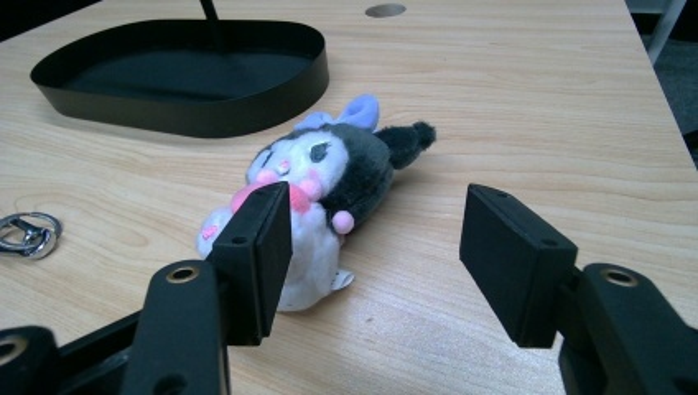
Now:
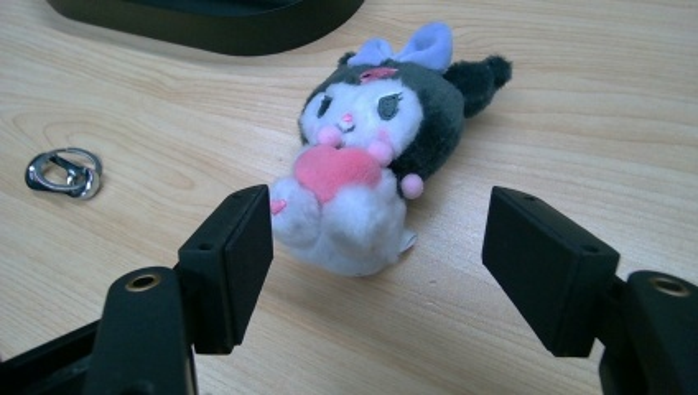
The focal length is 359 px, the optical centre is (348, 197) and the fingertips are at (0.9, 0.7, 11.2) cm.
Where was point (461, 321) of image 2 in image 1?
[396, 357]
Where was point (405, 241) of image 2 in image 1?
[341, 279]
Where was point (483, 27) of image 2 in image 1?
[419, 111]
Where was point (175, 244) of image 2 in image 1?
[118, 296]
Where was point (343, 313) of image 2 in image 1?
[277, 355]
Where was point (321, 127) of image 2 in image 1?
[260, 171]
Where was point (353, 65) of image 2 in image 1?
[296, 129]
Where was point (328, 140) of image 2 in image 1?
[264, 180]
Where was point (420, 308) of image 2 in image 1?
[355, 346]
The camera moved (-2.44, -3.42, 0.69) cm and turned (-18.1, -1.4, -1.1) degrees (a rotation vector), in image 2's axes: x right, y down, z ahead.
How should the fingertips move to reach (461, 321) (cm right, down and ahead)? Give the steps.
Match in image 1: (396, 357)
Lens distortion: small
With the camera's turn undone = (396, 357) rotated by (18.1, 1.4, 1.1) degrees = (399, 235)
Parallax in y = 235 - 321 = -86 px
Pixels from centre = 235 - 197 = 38 px
Depth = (focal length * move down - pixels from centre * move ahead) / parallax = (359 * (-3.42) - 38 * 0.69) / (-86) = (-1227.78 - 26.22) / (-86) = -1254 / (-86) = 14.6 cm
Right of the camera = (x - centre x) * depth / focal length = (461 - 348) * 14.6 / 359 = 4.6 cm
Down from the camera = (y - centre y) * depth / focal length = (321 - 197) * 14.6 / 359 = 5.0 cm
Offset = (right, down, depth) - fingertips = (4.6, 5.0, 14.6) - (0.9, 0.7, 11.2) = (3.7, 4.3, 3.4) cm
Is that point where the fingertips would close? no
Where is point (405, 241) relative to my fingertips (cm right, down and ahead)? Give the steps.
Match in image 1: (341, 279)
Lens distortion: small
With the camera's turn undone = (341, 279) rotated by (18.1, 1.4, 1.1) degrees = (349, 164)
Parallax in y = 164 - 241 = -77 px
Pixels from centre = 164 - 197 = -33 px
Depth = (focal length * move down - pixels from centre * move ahead) / parallax = (359 * (-3.42) - (-33) * 0.69) / (-77) = (-1227.78 - (-22.77)) / (-77) = -1205.01 / (-77) = 15.6 cm
Right of the camera = (x - centre x) * depth / focal length = (405 - 348) * 15.6 / 359 = 2.5 cm
Down from the camera = (y - centre y) * depth / focal length = (241 - 197) * 15.6 / 359 = 1.9 cm
Offset = (right, down, depth) - fingertips = (2.5, 1.9, 15.6) - (0.9, 0.7, 11.2) = (1.6, 1.2, 4.4) cm
Is that point where the fingertips would close? no
